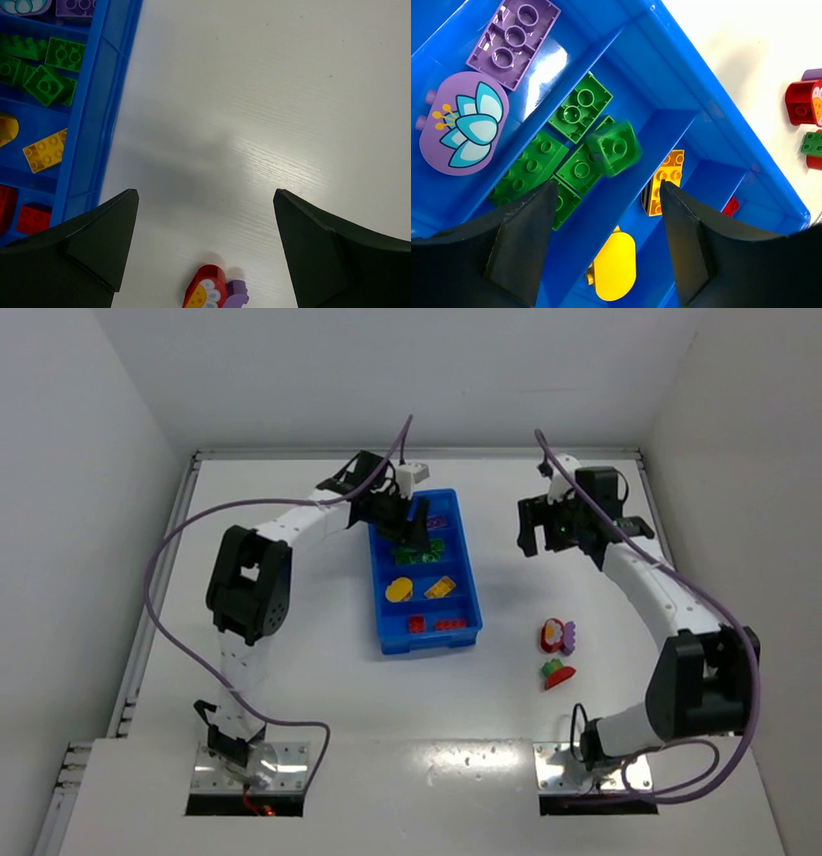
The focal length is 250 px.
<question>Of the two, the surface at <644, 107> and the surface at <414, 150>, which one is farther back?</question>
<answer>the surface at <644, 107></answer>
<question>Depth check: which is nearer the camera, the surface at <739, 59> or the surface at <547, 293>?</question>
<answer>the surface at <547, 293></answer>
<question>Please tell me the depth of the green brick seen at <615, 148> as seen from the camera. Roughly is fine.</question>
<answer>193 millimetres</answer>
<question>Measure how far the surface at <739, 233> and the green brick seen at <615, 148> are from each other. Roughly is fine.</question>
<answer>132 millimetres</answer>
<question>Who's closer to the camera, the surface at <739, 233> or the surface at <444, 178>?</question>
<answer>the surface at <739, 233></answer>
